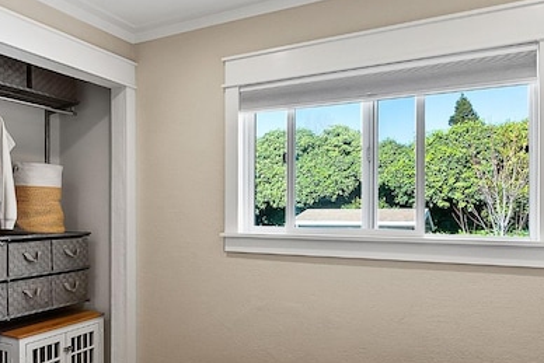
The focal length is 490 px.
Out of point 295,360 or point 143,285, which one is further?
point 143,285

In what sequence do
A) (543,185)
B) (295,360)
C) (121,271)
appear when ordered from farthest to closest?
1. (121,271)
2. (295,360)
3. (543,185)

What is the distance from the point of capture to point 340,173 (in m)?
2.92

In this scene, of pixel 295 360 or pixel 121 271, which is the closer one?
pixel 295 360

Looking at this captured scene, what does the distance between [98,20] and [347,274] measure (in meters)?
2.18

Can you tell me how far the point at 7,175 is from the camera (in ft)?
9.32

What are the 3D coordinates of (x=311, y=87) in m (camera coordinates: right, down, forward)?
(0.22, -0.54, 2.93)

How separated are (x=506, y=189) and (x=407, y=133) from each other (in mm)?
565

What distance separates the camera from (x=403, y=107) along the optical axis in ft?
9.19

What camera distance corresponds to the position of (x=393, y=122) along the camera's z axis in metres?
2.81

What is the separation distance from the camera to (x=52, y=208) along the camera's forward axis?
3232 millimetres

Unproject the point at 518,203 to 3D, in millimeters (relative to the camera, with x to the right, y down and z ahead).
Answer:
(1196, 117, 2542)

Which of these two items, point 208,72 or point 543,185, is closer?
point 543,185

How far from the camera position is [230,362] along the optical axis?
2953 millimetres

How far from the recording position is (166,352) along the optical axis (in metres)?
3.16

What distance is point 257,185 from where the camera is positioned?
3141 millimetres

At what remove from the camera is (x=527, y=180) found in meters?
2.52

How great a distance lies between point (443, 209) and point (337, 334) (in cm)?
87

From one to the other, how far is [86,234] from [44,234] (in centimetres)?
33

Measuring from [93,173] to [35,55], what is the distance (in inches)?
43.0

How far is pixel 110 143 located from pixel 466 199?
236 centimetres

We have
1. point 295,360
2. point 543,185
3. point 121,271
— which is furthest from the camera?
point 121,271

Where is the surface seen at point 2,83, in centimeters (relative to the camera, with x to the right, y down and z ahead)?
(-170, -62, 301)
